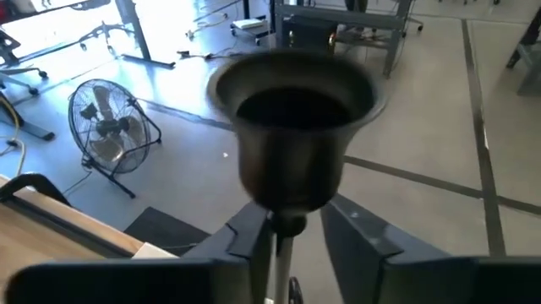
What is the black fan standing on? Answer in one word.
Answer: Floor
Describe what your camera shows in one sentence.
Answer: A dark, bell-shaped cup on a thin stem is held up between black gripper fingers, with a floor fan, a wooden surface and furniture legs on a pale floor with dark lines in the background.
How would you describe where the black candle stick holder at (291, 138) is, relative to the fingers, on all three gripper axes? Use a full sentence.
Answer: To bring the fingertips to the black candle stick holder at (291, 138), the gripper must move 0.3 inches left, 1.4 inches up and 1.4 inches back.
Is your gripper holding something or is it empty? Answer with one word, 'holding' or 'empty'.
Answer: Holding
